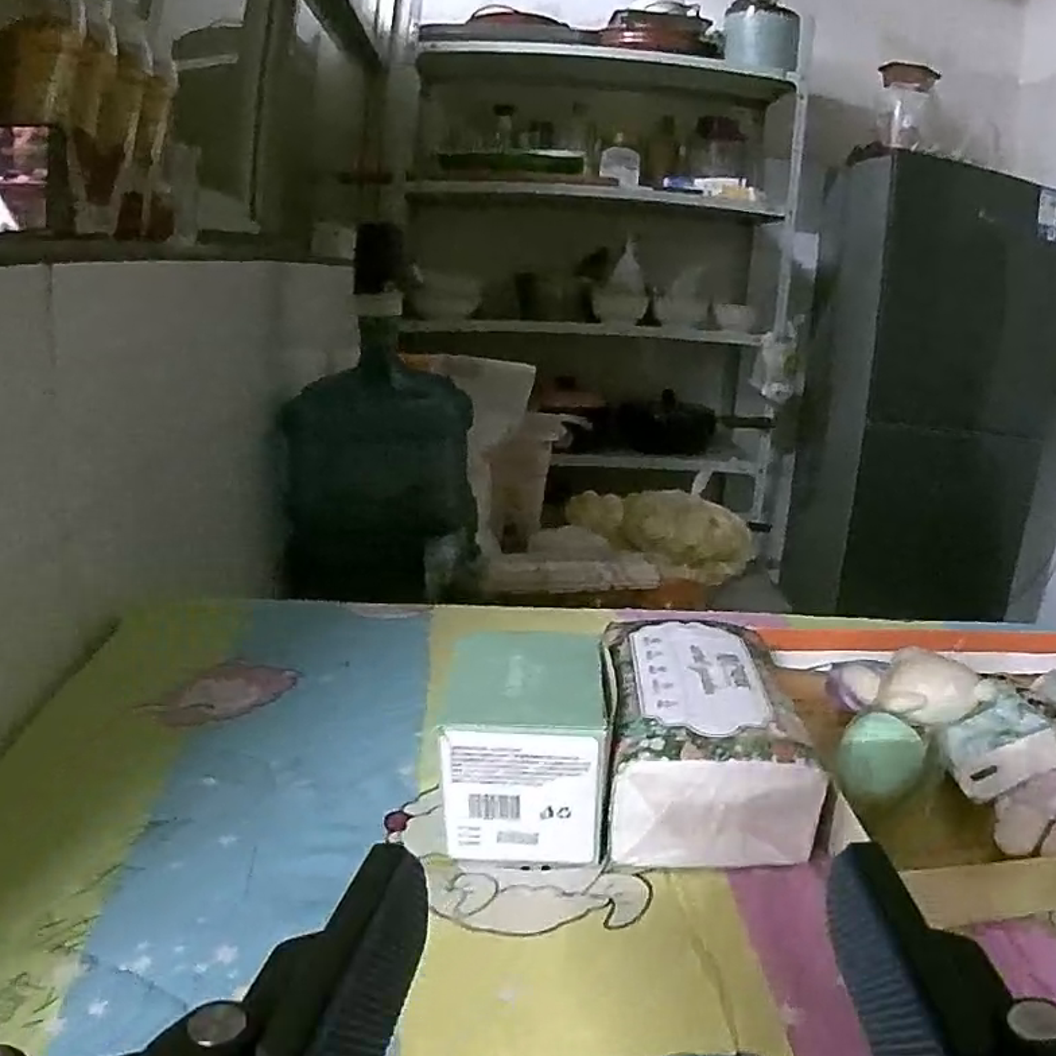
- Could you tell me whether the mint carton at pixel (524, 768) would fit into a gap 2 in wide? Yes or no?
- No.
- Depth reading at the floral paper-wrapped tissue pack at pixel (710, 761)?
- 12.4 in.
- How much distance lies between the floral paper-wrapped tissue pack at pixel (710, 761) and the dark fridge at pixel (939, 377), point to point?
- 77.4 in.
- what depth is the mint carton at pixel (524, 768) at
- 12.3 in.
